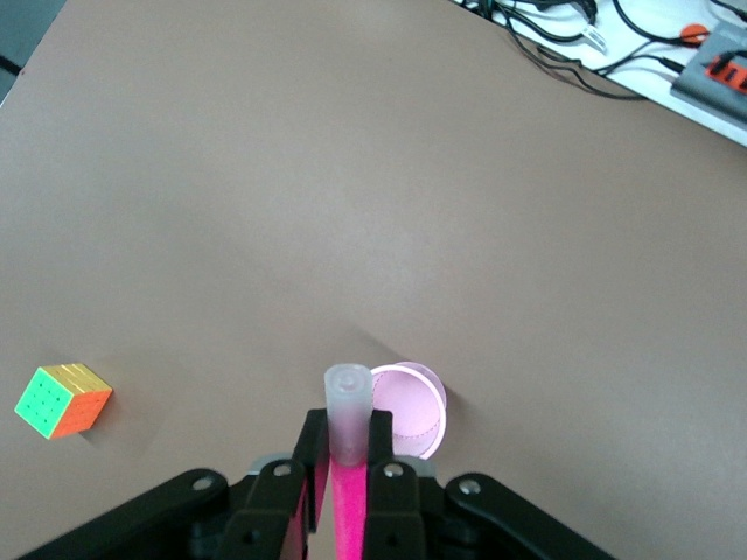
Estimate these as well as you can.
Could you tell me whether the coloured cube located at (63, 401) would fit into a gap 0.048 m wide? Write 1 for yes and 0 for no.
0
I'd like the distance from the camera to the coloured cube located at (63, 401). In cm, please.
roughly 51.0 cm
